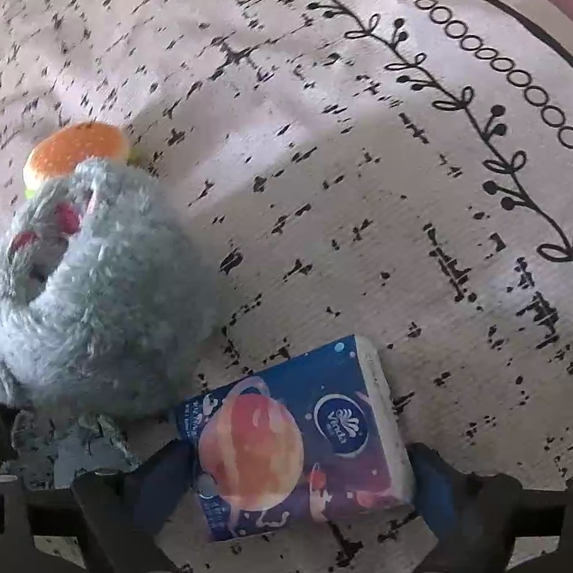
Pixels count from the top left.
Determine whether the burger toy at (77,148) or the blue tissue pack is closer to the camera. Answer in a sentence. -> Of the burger toy at (77,148) and the blue tissue pack, the camera is closer to the blue tissue pack.
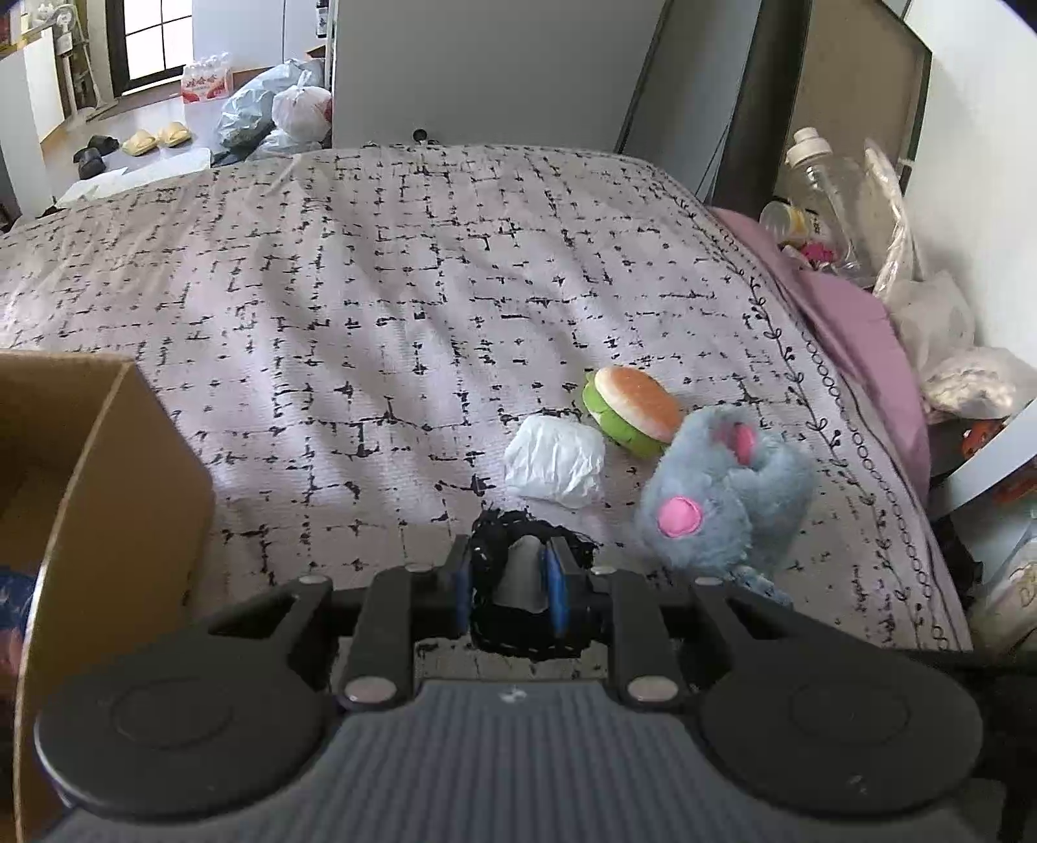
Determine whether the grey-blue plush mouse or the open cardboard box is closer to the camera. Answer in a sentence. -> Of the grey-blue plush mouse and the open cardboard box, the camera is closer to the open cardboard box.
